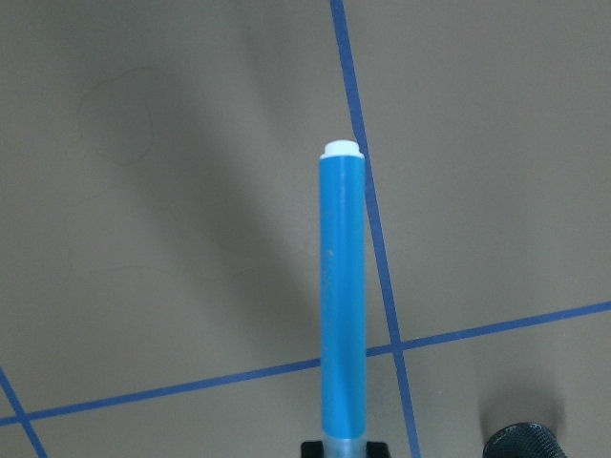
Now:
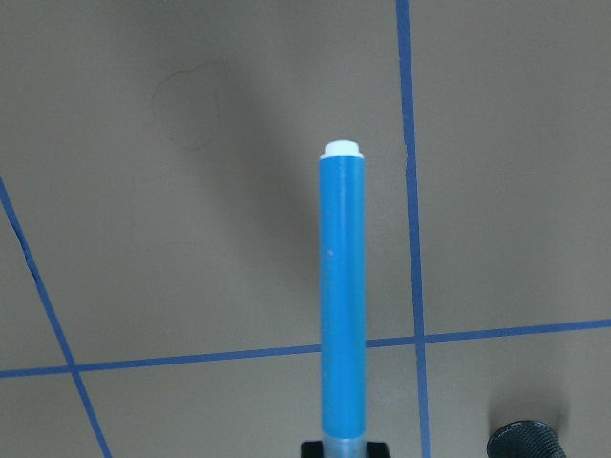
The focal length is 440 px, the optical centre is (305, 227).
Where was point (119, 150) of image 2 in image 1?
[47, 170]
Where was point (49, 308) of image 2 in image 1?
out of view
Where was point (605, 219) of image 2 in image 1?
[576, 199]
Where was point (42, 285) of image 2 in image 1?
out of view
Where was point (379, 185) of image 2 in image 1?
hidden
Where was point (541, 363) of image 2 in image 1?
[528, 359]
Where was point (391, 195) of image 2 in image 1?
hidden
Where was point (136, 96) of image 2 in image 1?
[60, 110]
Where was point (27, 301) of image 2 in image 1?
out of view
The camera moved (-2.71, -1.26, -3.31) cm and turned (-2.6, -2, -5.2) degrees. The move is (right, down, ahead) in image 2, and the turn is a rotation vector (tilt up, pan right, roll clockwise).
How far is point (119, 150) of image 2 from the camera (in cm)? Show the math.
Same point in image 1: (47, 170)
Lens distortion: small
Without the rotation = (47, 170) rotated by (2.6, 2, 5.2) degrees = (72, 129)
Shift in x = 72 - 119 = -47 px
Pixels from centre = 72 - 305 = -233 px
Depth = (focal length * move right - pixels from centre * move ahead) / shift = (440 * (-2.71) - (-233) * (-3.31)) / (-47) = (-1192.4 - 771.23) / (-47) = -1963.63 / (-47) = 41.8 cm
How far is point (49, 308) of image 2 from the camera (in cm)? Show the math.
Same point in image 1: out of view, so can't triangulate
Depth by eye ≈ 48.8 cm
